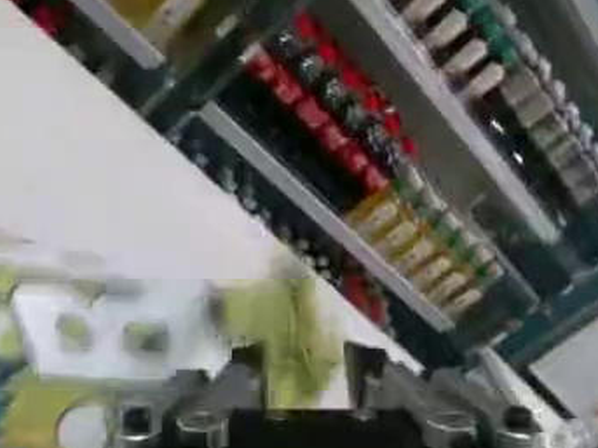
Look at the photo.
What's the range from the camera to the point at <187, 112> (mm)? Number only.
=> 1000
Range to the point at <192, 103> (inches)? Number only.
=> 39.0
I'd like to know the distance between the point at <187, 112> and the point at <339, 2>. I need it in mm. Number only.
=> 524
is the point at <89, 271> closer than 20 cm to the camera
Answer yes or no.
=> No
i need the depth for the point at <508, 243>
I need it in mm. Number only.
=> 1594
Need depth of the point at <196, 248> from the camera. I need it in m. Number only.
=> 0.482
